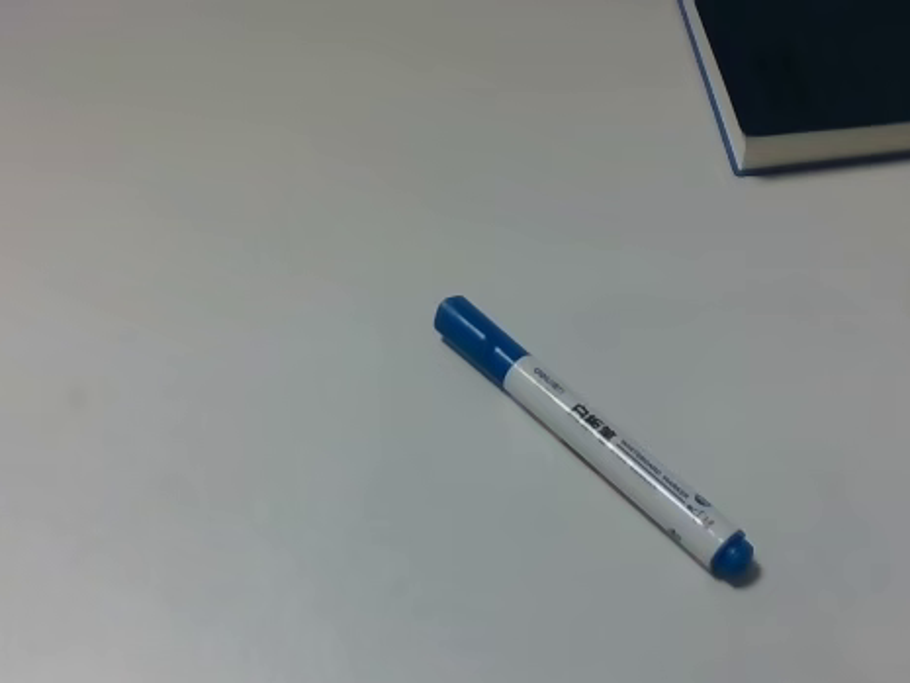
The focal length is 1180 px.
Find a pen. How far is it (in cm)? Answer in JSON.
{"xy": [640, 478], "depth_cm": 37.7}
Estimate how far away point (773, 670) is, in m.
0.358
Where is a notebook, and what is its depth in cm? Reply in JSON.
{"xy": [815, 83], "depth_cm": 47.6}
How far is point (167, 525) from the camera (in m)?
0.379
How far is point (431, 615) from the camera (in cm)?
36.5
